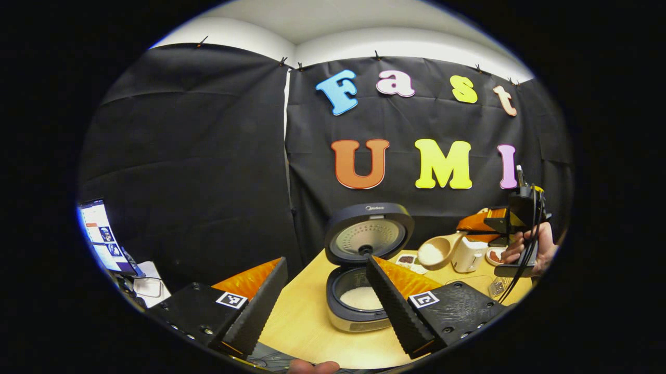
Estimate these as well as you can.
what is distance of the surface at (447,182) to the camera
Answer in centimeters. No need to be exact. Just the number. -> 74
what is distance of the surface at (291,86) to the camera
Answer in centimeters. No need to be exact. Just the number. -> 88
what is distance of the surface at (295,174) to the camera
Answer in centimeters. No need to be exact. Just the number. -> 97
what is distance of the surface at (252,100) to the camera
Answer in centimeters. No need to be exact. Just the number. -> 68
